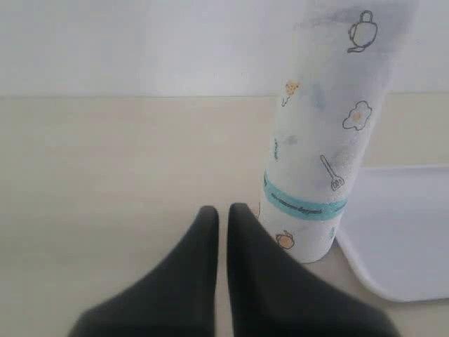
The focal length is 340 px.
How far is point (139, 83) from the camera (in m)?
0.66
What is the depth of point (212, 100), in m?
0.68
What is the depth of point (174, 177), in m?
0.46
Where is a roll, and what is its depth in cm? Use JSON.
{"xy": [319, 147], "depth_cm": 26.9}
